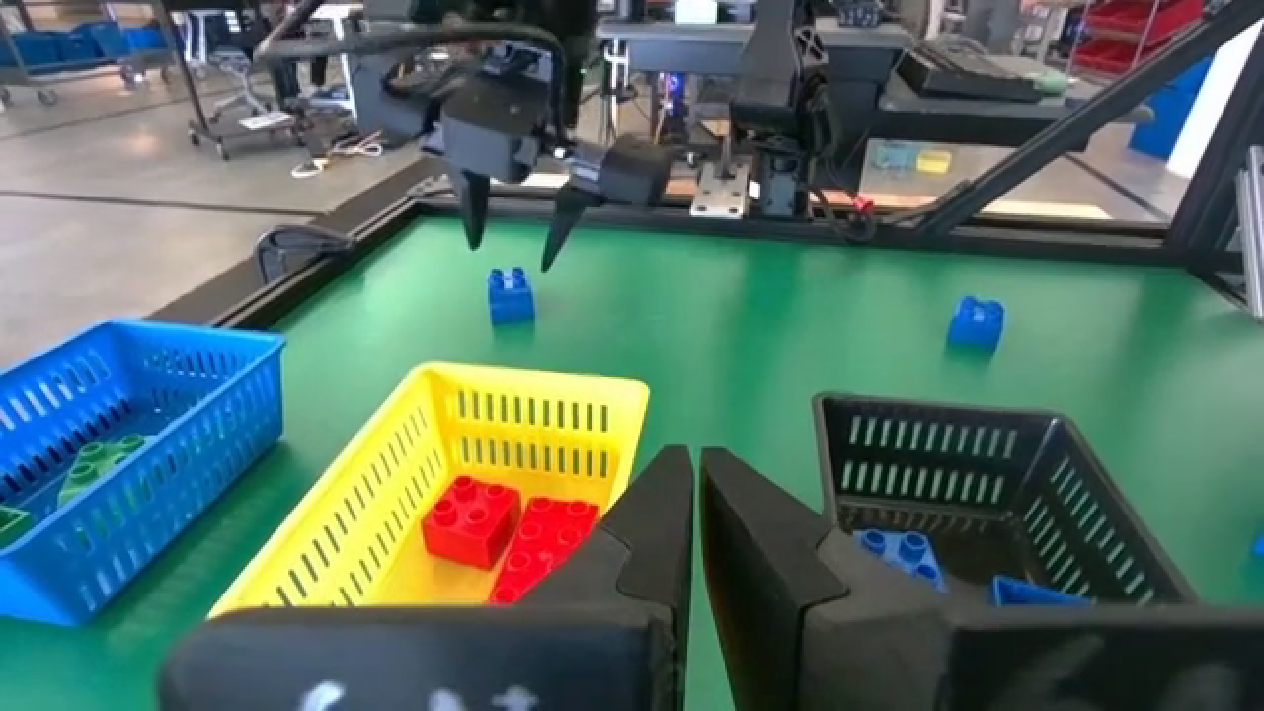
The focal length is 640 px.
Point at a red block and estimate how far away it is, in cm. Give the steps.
Location: (471, 520)
Opposite edges: (459, 562), (480, 481)
Size in pixels = sqrt((480 - 459)^2 + (562 - 481)^2) = 84 px
Actual size: about 3.6 cm
Distance = focal length * actual size / size in pixels = 640 * 3.6 / 84 = 27.4 cm
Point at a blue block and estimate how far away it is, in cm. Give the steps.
Location: (510, 303)
Opposite edges: (507, 273), (513, 322)
Size in pixels = sqrt((513 - 507)^2 + (322 - 273)^2) = 49 px
Actual size: about 3.8 cm
Distance = focal length * actual size / size in pixels = 640 * 3.8 / 49 = 49.6 cm
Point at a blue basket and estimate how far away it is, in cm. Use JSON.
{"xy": [164, 382], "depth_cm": 36.0}
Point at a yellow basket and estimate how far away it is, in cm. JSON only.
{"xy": [534, 431], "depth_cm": 31.2}
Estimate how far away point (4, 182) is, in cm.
333.7
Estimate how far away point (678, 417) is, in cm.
37.6
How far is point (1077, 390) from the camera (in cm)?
40.5
